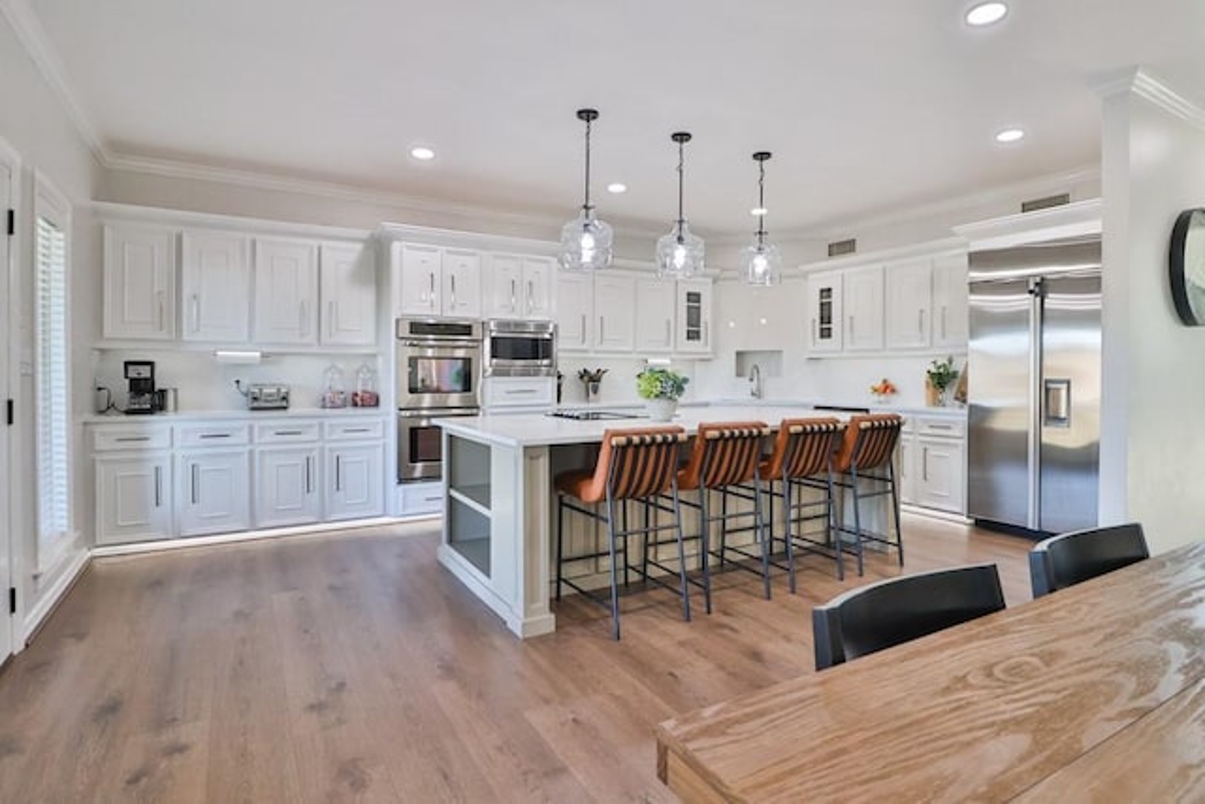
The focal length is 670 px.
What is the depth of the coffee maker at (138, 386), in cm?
471.9
